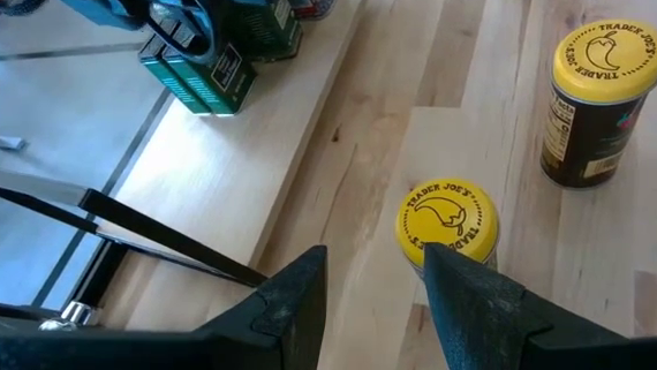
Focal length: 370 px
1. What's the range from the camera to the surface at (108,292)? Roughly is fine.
39 centimeters
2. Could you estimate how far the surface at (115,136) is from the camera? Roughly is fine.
228 centimeters
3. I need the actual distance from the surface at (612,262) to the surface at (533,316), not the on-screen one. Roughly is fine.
23 centimeters
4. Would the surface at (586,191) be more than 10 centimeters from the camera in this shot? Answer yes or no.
yes
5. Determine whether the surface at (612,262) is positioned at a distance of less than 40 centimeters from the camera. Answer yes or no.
yes
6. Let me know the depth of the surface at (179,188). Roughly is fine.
36 centimeters
